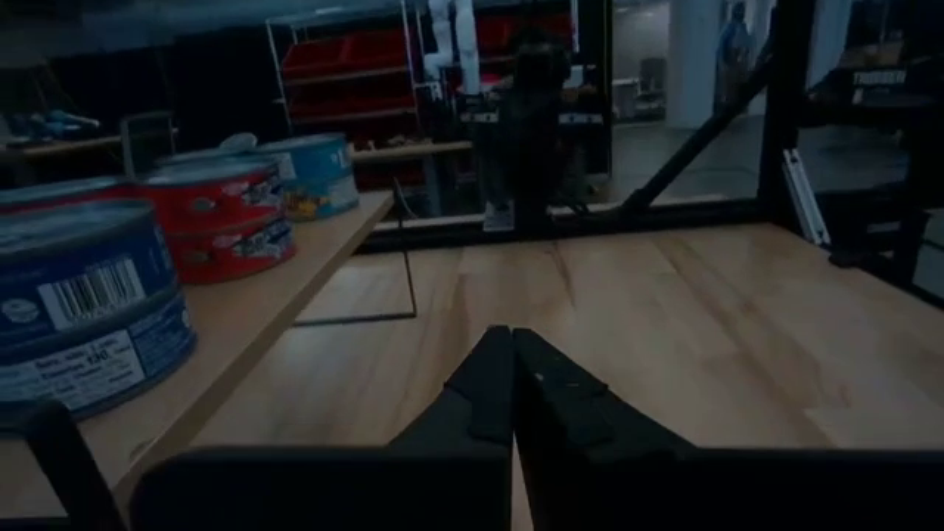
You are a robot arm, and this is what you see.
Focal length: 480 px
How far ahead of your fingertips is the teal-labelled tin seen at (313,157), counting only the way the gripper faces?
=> 30.9 cm
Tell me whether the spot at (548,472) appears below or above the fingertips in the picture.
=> below
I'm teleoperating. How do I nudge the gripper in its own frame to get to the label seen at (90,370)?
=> 14.5 cm left, then 3.5 cm down, then 4.7 cm forward
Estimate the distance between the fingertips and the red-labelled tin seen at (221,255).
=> 23.7 cm
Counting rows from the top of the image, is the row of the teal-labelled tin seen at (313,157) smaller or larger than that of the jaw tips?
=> smaller
